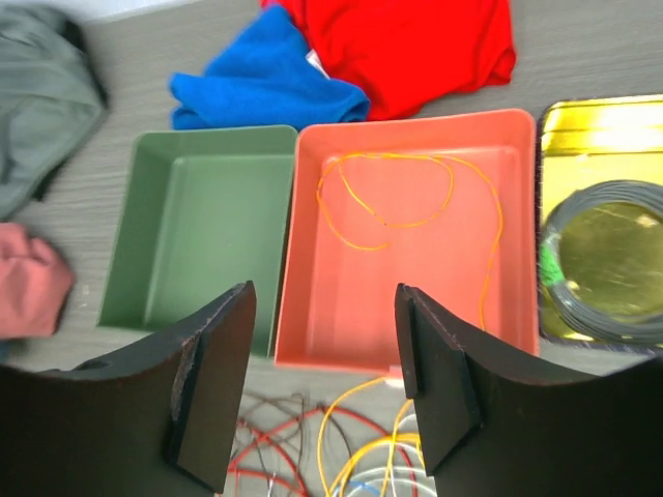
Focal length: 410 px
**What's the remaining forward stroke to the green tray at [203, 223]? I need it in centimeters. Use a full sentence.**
In the gripper's forward direction, the gap from the tips to the green tray at [203, 223] measures 21.3 cm.

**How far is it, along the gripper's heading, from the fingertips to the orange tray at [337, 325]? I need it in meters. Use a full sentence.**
Only counting the approach direction, the orange tray at [337, 325] is forward of the fingertip plane by 0.097 m.

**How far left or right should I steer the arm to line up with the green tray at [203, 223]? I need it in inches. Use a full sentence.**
To line the gripper up with the green tray at [203, 223], it needs to move 5.3 in to the left.

